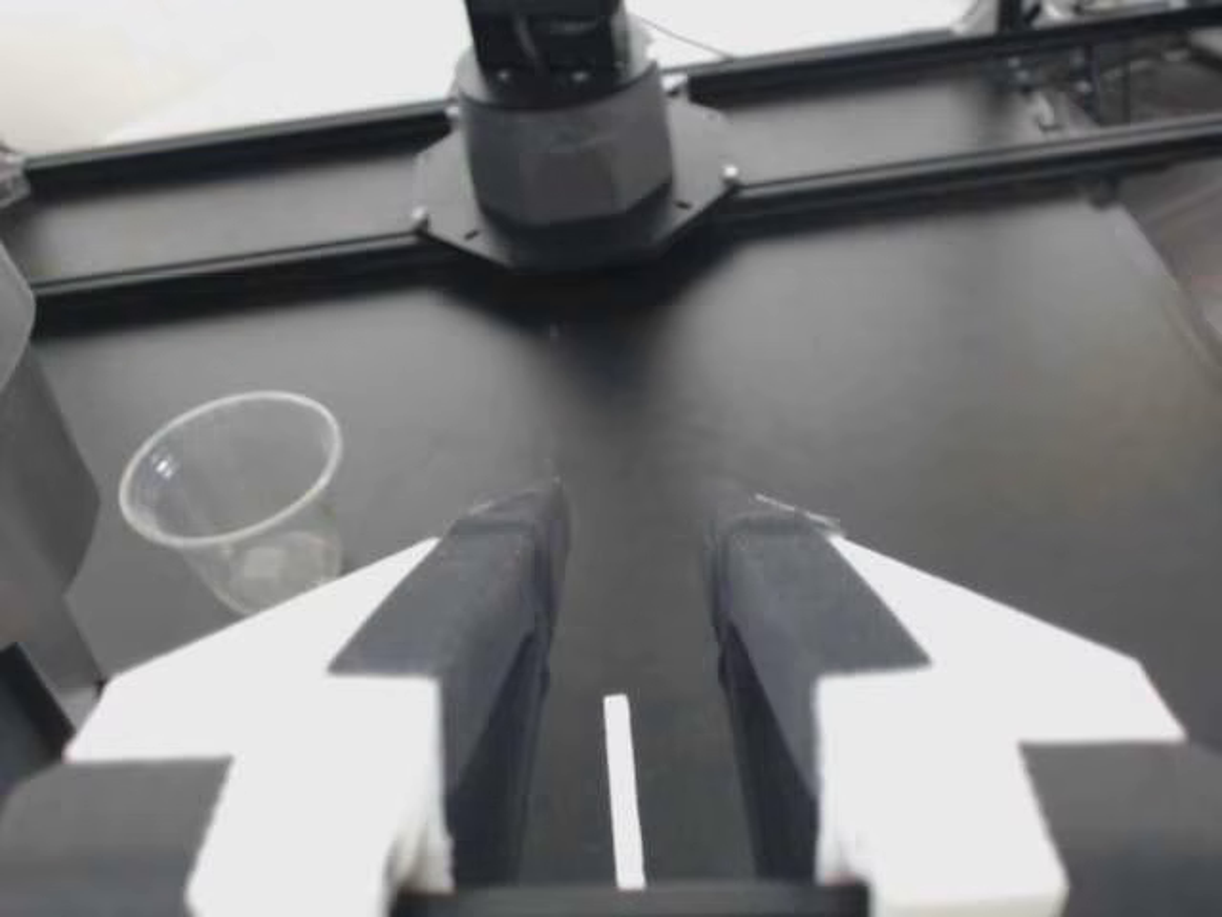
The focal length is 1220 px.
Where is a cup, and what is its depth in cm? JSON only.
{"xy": [239, 497], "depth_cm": 57.4}
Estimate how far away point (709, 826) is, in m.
0.453
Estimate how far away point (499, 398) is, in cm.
64.1
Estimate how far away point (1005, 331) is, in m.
0.641
